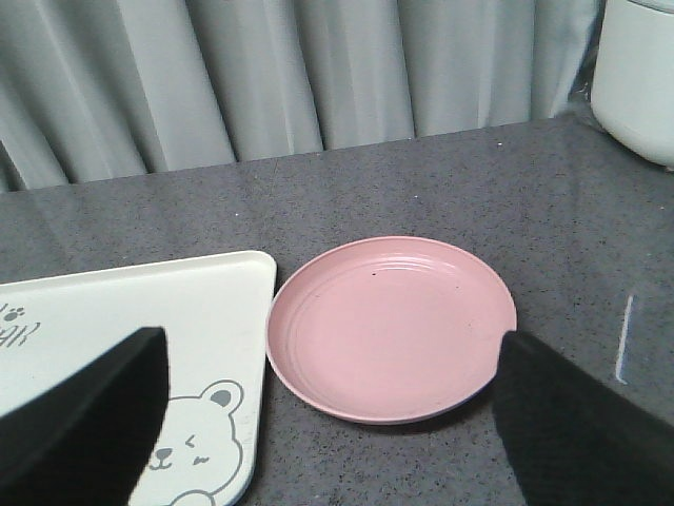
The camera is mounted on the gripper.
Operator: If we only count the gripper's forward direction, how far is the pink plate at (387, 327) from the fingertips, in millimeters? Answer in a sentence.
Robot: Depth-wise, along the approach, the pink plate at (387, 327) lies in front of the fingers by 279 millimeters.
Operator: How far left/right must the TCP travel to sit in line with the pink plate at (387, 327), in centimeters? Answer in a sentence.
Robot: The lateral move that lines the hand up with the pink plate at (387, 327) is 4.5 centimeters to the right.
